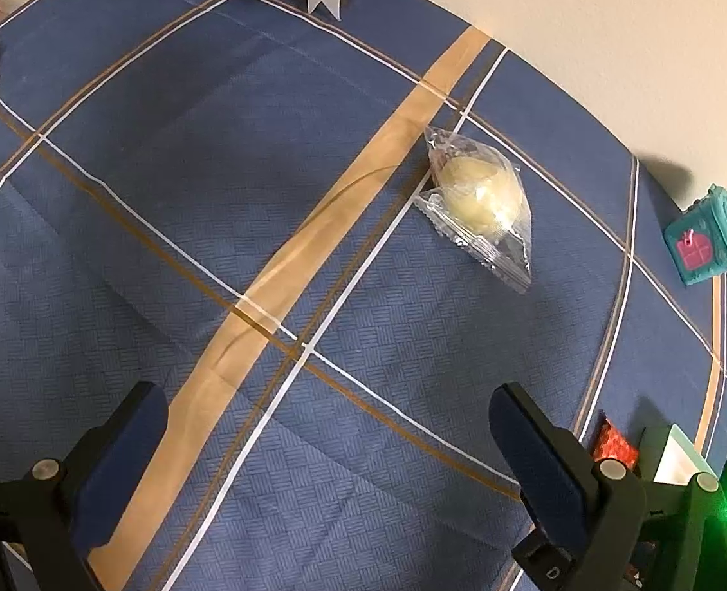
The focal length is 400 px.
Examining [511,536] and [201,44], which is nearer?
[511,536]

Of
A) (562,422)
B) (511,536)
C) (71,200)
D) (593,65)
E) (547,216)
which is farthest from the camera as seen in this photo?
(593,65)

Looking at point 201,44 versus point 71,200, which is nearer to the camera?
point 71,200

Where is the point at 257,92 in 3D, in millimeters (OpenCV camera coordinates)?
(-72, -141, 242)

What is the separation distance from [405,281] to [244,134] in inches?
5.43

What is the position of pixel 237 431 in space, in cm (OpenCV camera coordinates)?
(-6.2, 7.0, 18.5)

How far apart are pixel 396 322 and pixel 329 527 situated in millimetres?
121

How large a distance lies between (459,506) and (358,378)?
0.333ft

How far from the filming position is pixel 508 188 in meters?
0.227

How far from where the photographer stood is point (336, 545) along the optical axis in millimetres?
182

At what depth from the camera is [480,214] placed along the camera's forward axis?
22.4 cm

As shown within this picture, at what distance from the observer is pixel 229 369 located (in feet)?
0.630

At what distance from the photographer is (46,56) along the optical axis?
20.1 cm

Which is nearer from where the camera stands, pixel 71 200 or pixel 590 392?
pixel 71 200

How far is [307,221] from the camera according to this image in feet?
0.743

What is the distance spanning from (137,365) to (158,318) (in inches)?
1.10

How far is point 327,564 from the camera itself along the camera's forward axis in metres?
0.178

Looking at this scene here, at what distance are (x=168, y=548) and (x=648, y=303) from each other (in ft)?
1.346

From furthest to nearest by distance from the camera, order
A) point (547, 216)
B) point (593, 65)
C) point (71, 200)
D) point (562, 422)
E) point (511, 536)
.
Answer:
1. point (593, 65)
2. point (547, 216)
3. point (562, 422)
4. point (511, 536)
5. point (71, 200)

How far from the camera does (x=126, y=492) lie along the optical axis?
7.2 centimetres

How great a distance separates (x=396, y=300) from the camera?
0.229m

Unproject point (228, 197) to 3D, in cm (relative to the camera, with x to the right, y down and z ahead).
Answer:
(-7.8, -5.7, 21.6)

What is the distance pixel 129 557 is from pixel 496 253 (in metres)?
0.271
